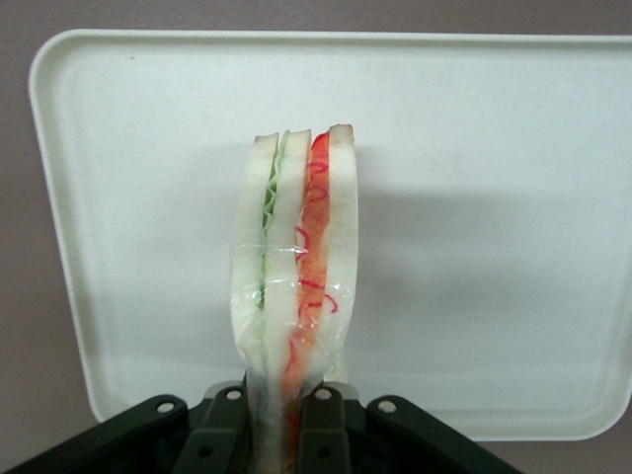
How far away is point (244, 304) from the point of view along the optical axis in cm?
13.1

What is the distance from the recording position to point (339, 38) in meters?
0.209

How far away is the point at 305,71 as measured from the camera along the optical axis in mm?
215

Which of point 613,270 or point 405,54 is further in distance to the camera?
point 613,270

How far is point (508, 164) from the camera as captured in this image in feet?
0.755

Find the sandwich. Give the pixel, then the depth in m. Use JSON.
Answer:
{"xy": [293, 277], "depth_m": 0.129}

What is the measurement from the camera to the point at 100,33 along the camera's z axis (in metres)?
0.207

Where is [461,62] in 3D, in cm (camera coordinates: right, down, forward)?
(8.0, -10.1, 21.4)

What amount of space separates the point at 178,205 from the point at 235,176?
41mm

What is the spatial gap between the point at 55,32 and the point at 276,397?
0.754 ft

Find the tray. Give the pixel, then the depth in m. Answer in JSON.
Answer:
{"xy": [494, 197], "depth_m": 0.236}

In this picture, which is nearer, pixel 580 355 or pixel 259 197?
pixel 259 197

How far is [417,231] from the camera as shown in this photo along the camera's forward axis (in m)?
0.242

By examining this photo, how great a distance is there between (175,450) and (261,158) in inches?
4.21

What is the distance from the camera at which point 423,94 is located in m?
0.219

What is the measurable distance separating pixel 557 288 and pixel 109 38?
1.027 feet

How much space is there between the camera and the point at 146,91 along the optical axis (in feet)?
0.715

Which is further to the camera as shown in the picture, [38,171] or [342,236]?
[38,171]

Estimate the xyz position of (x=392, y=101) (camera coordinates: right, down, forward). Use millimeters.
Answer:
(43, -81, 220)
